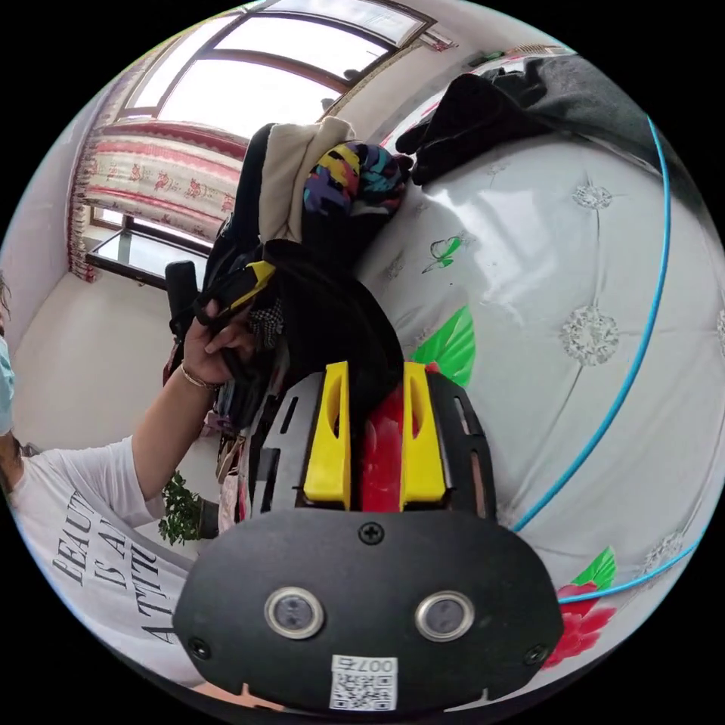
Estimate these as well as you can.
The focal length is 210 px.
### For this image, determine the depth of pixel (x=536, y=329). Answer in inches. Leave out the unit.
4.2

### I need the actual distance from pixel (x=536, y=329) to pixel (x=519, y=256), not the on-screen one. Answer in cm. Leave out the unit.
6.7

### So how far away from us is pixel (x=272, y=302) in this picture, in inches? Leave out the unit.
19.7

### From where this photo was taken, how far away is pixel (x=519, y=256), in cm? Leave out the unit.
12.8

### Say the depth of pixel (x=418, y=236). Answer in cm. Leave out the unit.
25.6

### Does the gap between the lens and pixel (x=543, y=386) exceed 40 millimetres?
yep

